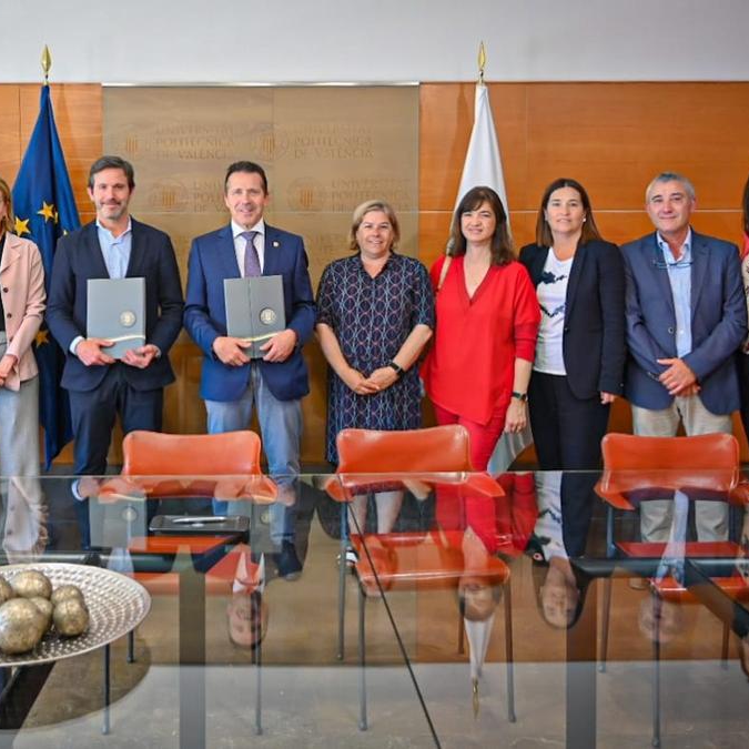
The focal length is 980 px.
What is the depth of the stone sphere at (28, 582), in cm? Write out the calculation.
Edges: (9, 582), (52, 584)
Actual size ≈ 7.5 cm
Apparent size = sqrt((52 - 9)^2 + (584 - 582)^2) = 43 px
Depth = focal length * actual size / apparent size = 980 * 7.5 / 43 = 170.9 cm
